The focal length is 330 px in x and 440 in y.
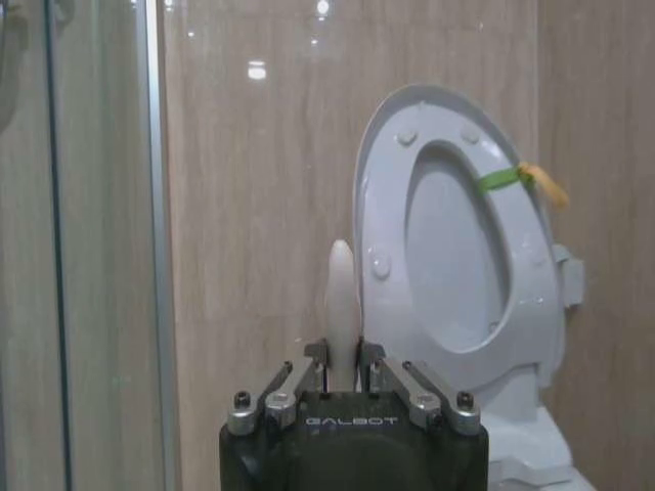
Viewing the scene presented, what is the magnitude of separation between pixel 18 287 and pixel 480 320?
3.491 ft

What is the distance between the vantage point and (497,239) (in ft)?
2.10

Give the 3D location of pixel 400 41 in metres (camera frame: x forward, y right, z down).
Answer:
(0.944, 0.208, -0.446)

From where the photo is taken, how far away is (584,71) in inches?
33.97

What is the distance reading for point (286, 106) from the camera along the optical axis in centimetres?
89.9

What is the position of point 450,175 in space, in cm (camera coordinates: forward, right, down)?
(68.4, 25.4, -11.4)

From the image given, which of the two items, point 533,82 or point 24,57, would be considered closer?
point 24,57

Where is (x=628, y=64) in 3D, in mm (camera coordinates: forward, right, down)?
(756, 698, -318)

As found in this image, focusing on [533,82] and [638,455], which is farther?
[533,82]

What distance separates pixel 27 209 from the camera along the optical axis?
0.81 metres

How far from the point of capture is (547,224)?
62.4cm

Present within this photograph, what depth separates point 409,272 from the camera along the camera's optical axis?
64.4 centimetres

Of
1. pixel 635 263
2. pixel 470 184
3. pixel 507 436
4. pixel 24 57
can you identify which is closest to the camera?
pixel 507 436

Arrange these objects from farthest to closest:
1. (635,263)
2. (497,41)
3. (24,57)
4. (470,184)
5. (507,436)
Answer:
(497,41) → (24,57) → (635,263) → (470,184) → (507,436)

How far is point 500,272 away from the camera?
25.04 inches

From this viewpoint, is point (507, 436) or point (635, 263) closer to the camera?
point (507, 436)

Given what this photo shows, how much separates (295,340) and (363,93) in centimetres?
54.8

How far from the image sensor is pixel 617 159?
78.2 centimetres

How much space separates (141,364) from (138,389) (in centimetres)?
4.0

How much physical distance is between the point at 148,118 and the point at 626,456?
1.29 metres

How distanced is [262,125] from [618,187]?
0.89 m

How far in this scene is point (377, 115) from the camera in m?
0.67

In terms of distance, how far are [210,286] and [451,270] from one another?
59.2cm
